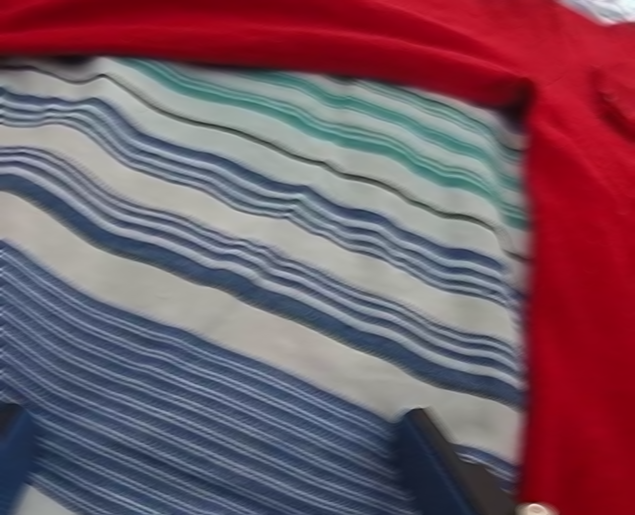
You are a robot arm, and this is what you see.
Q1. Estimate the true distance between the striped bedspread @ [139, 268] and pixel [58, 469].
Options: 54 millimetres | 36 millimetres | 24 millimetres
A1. 54 millimetres

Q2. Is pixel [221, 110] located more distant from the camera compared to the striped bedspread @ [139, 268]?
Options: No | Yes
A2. Yes

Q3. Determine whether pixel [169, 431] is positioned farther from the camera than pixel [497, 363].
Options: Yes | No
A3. No

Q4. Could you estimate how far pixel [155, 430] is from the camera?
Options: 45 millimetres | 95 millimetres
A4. 95 millimetres

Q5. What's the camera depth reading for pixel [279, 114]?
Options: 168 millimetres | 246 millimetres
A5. 168 millimetres

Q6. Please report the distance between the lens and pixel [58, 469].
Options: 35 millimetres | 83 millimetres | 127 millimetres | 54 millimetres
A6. 83 millimetres

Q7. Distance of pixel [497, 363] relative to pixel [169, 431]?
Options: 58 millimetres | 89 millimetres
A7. 89 millimetres

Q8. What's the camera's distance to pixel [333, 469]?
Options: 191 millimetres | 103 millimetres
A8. 103 millimetres

